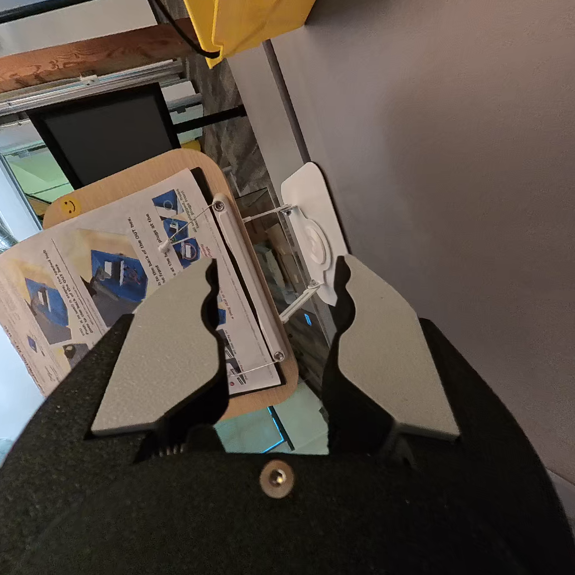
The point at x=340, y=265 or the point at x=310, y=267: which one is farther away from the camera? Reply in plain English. The point at x=310, y=267 is deeper.
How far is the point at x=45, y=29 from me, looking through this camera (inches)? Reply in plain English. The depth is 134.1 inches.
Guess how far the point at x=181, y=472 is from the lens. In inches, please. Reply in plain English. Around 2.0 inches.
